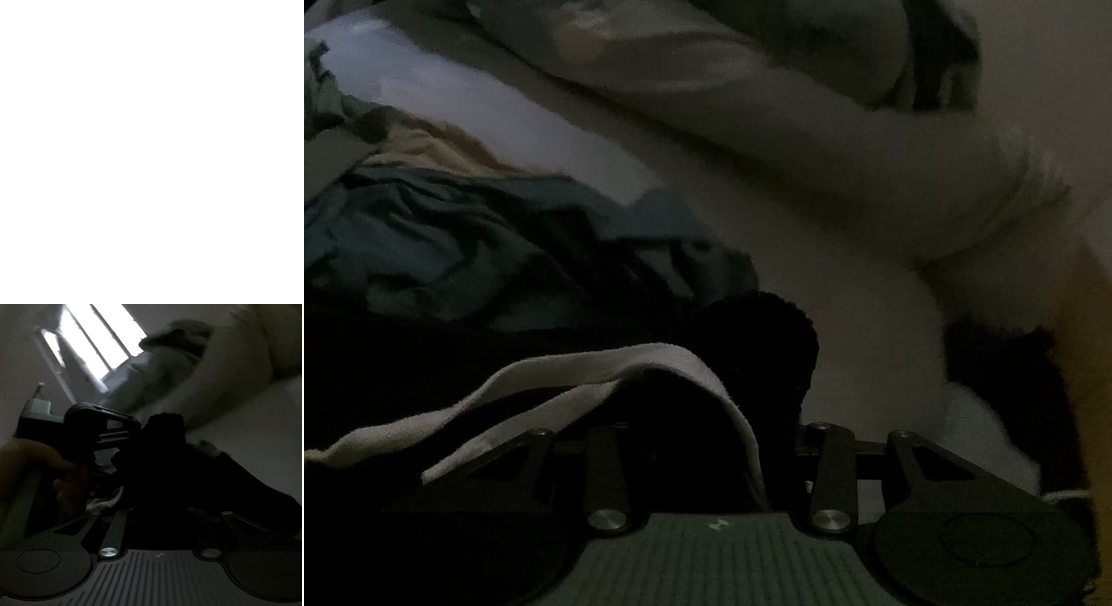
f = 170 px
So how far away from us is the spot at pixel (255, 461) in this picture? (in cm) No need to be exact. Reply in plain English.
Measured from the camera, the spot at pixel (255, 461) is 30 cm away.

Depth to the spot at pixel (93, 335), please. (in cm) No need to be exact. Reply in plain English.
The depth of the spot at pixel (93, 335) is 122 cm.

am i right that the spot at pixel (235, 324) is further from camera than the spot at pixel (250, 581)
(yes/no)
yes

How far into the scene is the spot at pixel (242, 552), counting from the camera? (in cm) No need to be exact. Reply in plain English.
The estimated depth of the spot at pixel (242, 552) from the camera is 5 cm.

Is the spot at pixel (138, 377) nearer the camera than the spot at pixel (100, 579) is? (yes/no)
no

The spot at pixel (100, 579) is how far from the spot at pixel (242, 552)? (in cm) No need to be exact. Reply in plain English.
distance from the spot at pixel (242, 552) to the spot at pixel (100, 579) is roughly 5 cm

